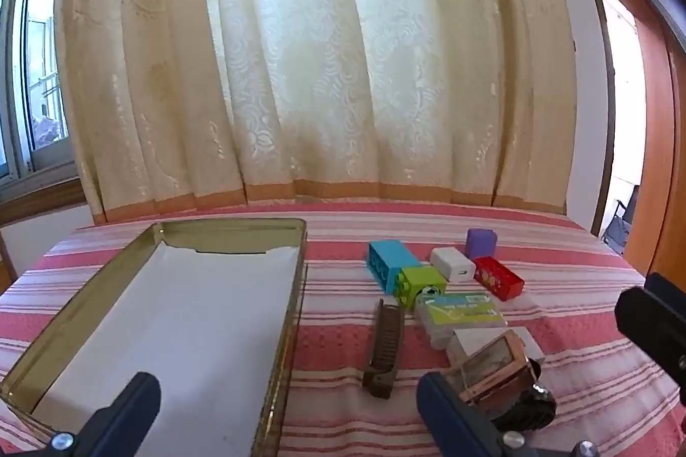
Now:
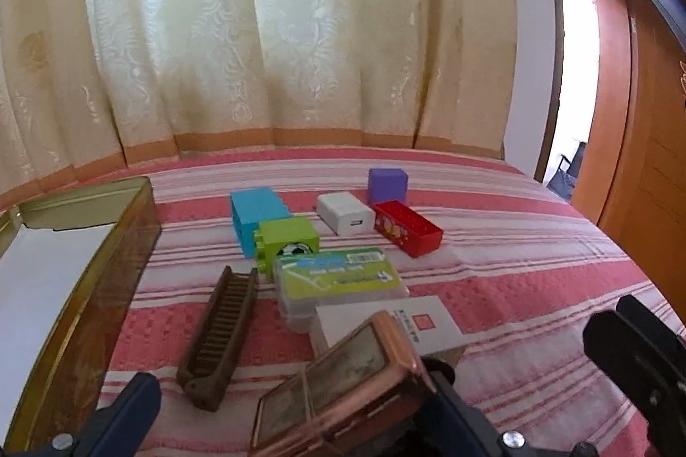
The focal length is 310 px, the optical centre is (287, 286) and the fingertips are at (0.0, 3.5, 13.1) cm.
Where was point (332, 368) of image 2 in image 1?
[480, 362]
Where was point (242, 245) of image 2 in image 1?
[382, 284]
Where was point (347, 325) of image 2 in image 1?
[478, 341]
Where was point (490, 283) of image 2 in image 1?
[556, 322]
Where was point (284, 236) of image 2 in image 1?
[423, 280]
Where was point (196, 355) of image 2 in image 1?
[375, 358]
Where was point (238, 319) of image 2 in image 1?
[399, 337]
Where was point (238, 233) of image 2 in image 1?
[378, 274]
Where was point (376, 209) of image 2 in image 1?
[476, 263]
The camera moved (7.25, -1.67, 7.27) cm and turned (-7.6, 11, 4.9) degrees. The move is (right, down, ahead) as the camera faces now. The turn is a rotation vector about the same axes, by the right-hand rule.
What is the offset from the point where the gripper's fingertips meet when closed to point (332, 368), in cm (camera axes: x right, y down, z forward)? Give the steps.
Match in image 1: (480, 362)
Lens distortion: too large to triangulate
Depth by eye ≈ 11.1 cm
Right of the camera = (x - centre x) · depth / focal length = (332 - 287) · 11.1 / 310 = 1.6 cm
Down from the camera = (y - centre y) · depth / focal length = (368 - 286) · 11.1 / 310 = 2.9 cm
Offset = (right, down, depth) - fingertips = (1.6, 2.9, 11.1) - (0.0, 3.5, 13.1) = (1.6, -0.6, -2.0) cm
Would closing now pinch that exact spot? yes
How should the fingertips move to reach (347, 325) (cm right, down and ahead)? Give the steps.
Match in image 1: (478, 341)
Lens distortion: too large to triangulate
Depth by eye ≈ 15.4 cm
Right of the camera = (x - centre x) · depth / focal length = (347 - 287) · 15.4 / 310 = 3.0 cm
Down from the camera = (y - centre y) · depth / focal length = (325 - 286) · 15.4 / 310 = 1.9 cm
Offset = (right, down, depth) - fingertips = (3.0, 1.9, 15.4) - (0.0, 3.5, 13.1) = (3.0, -1.6, 2.3) cm
Would closing now pinch that exact spot? no
